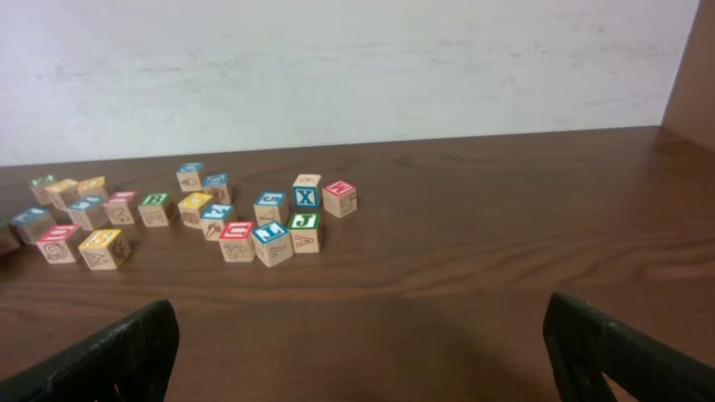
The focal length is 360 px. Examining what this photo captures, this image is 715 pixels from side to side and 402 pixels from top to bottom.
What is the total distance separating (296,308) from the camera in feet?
1.039

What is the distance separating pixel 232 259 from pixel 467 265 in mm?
235

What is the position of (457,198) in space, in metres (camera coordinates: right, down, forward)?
(0.129, -0.001, 0.451)

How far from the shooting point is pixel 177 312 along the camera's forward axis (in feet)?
1.058

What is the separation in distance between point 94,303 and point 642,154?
0.705m

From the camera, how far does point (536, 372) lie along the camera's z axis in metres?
0.251

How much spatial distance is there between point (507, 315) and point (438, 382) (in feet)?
0.285

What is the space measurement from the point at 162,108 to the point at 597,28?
683 mm

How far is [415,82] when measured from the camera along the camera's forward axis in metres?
0.570

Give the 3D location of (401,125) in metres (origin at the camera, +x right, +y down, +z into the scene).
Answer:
(0.079, -0.124, 0.607)

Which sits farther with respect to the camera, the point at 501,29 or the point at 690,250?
the point at 501,29

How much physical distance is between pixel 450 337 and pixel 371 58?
42.3 cm

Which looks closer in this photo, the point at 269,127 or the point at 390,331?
the point at 390,331

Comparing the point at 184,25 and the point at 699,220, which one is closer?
the point at 699,220

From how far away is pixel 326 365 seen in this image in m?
0.268

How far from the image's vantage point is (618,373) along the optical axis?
0.070m

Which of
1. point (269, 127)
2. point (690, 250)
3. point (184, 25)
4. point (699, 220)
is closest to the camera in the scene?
point (690, 250)

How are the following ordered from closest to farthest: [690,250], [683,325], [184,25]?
1. [683,325]
2. [690,250]
3. [184,25]

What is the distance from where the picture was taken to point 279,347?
0.284 m

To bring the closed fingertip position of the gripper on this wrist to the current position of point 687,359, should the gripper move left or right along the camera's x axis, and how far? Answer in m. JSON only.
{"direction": "right", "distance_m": 0.058}

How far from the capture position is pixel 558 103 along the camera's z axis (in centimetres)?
59.6

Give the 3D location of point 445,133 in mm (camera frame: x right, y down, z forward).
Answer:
(155, -112, 617)

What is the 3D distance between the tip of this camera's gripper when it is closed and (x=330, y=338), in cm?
20.9

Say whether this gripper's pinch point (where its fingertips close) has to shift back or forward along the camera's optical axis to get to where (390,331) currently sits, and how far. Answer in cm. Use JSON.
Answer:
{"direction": "forward", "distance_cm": 19.5}

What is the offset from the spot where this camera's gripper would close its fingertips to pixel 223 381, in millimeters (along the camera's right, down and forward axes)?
(-95, 98, 168)

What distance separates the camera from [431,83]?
22.52 inches

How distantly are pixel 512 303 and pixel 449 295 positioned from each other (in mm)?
52
